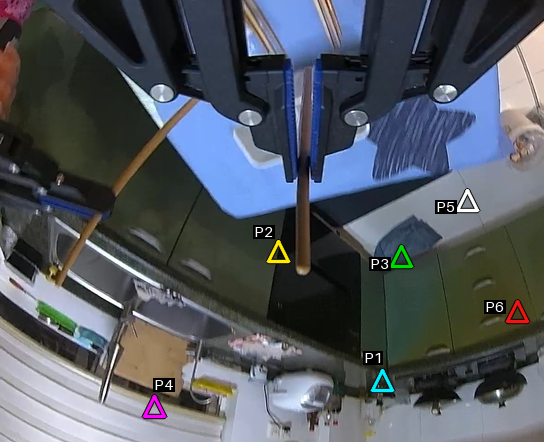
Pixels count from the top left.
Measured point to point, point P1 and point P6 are 2.9 ft apart.
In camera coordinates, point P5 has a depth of 4.3 ft.
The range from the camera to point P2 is 3.9 ft.
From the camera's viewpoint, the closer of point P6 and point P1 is point P6.
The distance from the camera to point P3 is 5.7 ft.
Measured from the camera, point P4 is 3.5 ft away.
